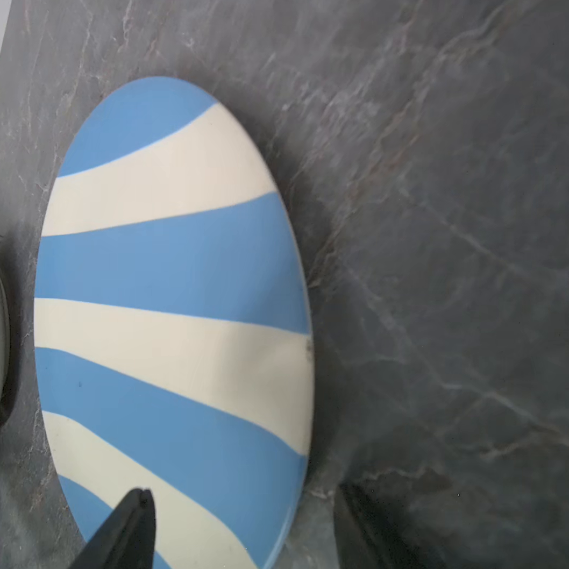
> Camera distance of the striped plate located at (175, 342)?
5.3 inches
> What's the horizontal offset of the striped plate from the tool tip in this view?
left by 1.1 inches
